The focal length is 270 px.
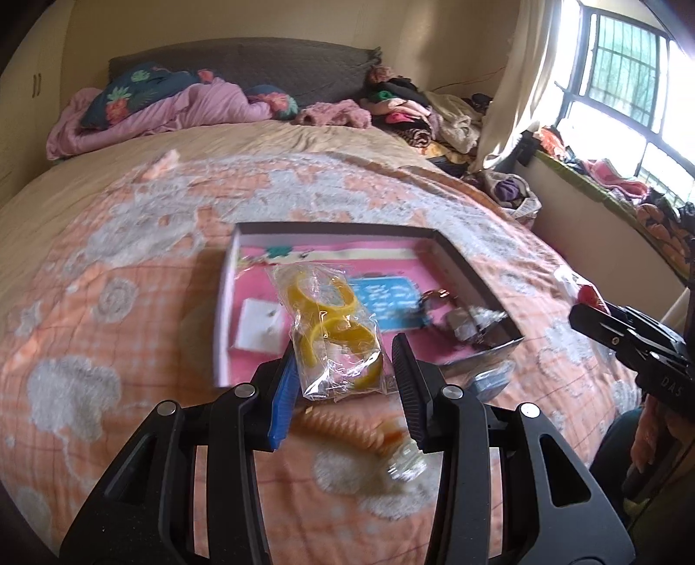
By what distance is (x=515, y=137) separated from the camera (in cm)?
138.0

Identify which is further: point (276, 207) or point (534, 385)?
point (276, 207)

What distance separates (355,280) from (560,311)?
1.193 feet

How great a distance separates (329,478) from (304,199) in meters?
0.45

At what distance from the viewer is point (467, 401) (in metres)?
0.07

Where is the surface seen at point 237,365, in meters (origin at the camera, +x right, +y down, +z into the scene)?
(-0.094, 0.076, 0.208)

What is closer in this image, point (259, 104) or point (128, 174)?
point (128, 174)

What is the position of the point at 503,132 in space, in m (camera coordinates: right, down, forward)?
(1.033, -0.954, 1.355)

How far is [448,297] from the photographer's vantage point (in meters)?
0.28

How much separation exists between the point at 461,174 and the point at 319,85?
118.6 centimetres

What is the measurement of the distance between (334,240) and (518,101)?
1.78m

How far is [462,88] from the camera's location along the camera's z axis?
1702 mm

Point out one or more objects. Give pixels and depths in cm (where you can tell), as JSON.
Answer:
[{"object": "small crumpled clear packet", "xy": [406, 467]}, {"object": "white card", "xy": [258, 326], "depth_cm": 23.2}, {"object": "crinkly clear plastic bag", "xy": [334, 347]}, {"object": "blue printed card", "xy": [386, 301], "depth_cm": 30.1}, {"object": "shallow rectangular box", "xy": [460, 260], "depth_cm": 35.8}]

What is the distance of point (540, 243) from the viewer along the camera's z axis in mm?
525

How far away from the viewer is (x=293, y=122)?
1.20 m

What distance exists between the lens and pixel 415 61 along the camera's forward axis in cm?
171.8

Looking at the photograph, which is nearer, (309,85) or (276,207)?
(276,207)

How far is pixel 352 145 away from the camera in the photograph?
3.107ft
